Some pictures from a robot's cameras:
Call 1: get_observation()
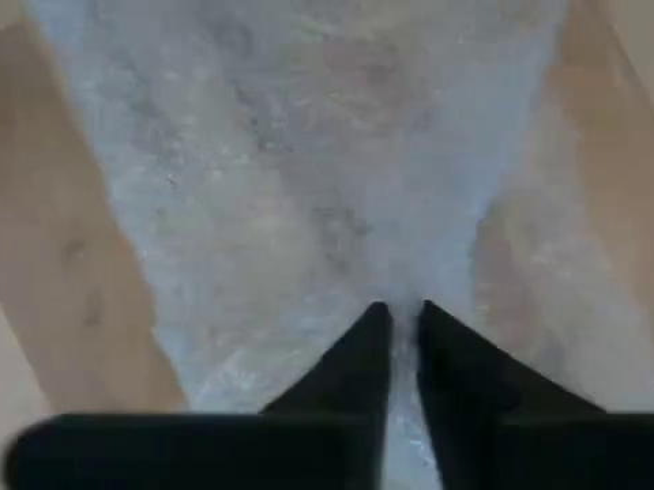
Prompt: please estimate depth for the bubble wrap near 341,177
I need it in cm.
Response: 14.5

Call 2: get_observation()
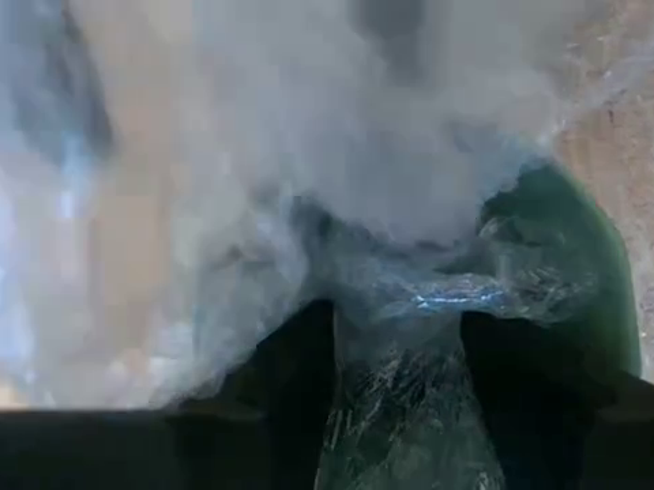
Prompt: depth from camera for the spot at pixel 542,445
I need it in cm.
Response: 6.9

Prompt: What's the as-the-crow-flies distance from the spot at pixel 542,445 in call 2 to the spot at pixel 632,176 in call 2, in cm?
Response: 15.4

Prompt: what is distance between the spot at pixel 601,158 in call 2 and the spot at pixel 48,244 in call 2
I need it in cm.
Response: 24.2

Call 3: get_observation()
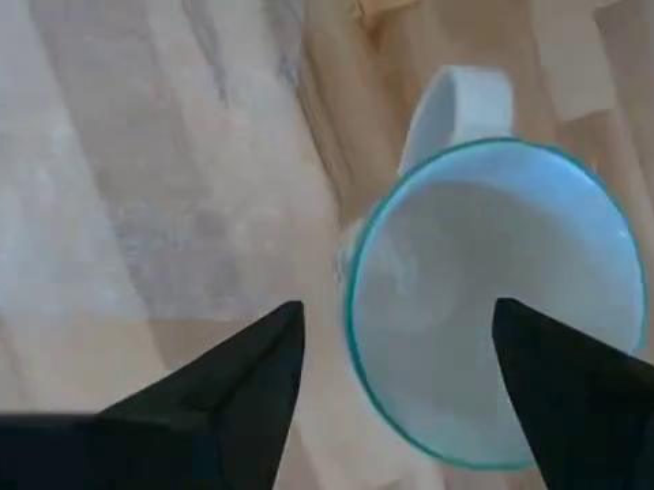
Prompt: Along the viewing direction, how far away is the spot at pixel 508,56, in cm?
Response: 21.7

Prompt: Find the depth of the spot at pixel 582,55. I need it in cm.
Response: 22.1

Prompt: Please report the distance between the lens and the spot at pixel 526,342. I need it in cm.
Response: 8.5

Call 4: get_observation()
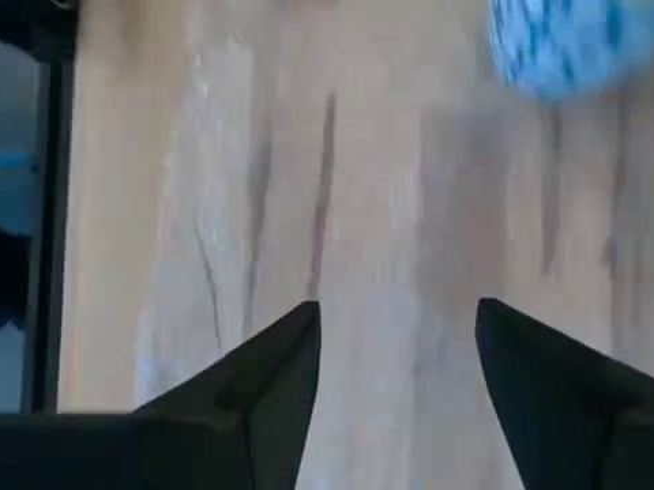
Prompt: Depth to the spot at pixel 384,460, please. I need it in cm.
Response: 21.3

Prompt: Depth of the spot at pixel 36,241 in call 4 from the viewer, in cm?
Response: 24.5

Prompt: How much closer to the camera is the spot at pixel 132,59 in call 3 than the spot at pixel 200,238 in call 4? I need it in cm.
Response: 3.2

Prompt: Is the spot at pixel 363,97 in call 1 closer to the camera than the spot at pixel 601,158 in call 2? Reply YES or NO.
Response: YES

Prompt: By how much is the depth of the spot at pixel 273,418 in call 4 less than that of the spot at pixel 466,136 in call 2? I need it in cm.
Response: 11.7

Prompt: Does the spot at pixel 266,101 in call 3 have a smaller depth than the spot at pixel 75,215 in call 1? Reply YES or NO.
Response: NO

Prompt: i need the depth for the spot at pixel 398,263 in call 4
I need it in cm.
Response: 21.5

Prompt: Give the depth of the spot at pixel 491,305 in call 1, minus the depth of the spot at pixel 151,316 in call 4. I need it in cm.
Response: -9.2

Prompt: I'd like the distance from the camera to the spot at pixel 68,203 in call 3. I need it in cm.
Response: 19.6

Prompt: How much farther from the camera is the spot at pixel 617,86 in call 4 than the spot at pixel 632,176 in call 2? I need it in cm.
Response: 2.7

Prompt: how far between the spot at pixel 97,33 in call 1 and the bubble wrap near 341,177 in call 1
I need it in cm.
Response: 9.3

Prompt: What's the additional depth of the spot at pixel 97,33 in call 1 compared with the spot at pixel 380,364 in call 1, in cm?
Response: 8.0

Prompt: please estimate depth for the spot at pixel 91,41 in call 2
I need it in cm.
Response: 19.9

